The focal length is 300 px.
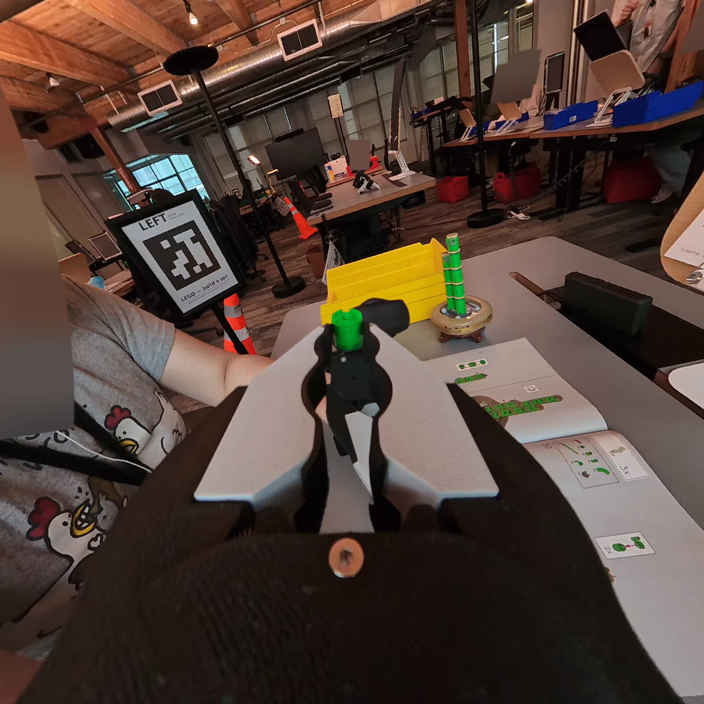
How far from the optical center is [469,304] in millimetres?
534

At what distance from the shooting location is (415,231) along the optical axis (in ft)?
11.990

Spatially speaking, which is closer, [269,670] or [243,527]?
[269,670]

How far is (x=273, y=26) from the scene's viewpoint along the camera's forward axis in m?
4.982

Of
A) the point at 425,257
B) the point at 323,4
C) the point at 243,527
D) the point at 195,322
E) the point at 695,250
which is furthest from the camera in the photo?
the point at 323,4

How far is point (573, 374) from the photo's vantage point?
15.89 inches

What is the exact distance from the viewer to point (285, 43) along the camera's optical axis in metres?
4.660

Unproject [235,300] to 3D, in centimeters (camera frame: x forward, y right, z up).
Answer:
(142.9, -56.1, 24.7)

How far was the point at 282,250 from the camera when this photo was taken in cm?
495.4

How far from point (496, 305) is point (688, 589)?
0.460 meters

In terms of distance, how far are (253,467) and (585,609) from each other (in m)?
0.066

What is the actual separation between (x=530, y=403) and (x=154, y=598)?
1.392ft

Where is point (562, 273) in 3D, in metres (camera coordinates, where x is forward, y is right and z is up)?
(0.618, 0.440, 0.164)

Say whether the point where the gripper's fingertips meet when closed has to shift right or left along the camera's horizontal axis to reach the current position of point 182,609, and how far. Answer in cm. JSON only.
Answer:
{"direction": "left", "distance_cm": 2.4}

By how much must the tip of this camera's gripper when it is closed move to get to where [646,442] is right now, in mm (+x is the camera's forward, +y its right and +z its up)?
(154, 308, -108)

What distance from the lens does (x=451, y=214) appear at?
12.479 ft

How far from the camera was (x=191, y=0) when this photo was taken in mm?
4172

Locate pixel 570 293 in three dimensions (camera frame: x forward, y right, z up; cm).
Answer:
(50.5, 37.3, 10.1)

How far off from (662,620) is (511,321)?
416mm

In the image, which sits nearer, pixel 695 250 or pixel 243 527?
pixel 243 527

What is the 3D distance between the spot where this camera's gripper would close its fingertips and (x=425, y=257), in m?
0.655

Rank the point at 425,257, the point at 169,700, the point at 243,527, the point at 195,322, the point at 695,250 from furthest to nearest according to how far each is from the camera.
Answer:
the point at 195,322 > the point at 425,257 > the point at 695,250 > the point at 243,527 > the point at 169,700

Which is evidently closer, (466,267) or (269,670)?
(269,670)

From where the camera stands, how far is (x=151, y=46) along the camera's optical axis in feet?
13.769

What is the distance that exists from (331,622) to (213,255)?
102.0cm

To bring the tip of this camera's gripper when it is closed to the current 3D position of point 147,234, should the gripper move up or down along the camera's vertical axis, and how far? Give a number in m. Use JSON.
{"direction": "up", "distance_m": 0.298}

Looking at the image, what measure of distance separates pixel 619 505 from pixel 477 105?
3.408m
